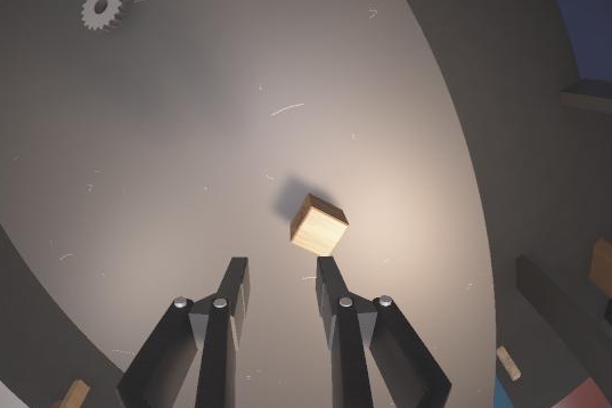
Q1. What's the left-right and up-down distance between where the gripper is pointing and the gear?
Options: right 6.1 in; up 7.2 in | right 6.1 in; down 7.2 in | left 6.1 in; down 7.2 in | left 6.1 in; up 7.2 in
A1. left 6.1 in; up 7.2 in

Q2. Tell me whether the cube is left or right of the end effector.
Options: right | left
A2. right

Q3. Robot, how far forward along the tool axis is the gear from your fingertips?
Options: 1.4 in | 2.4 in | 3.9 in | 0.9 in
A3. 3.9 in

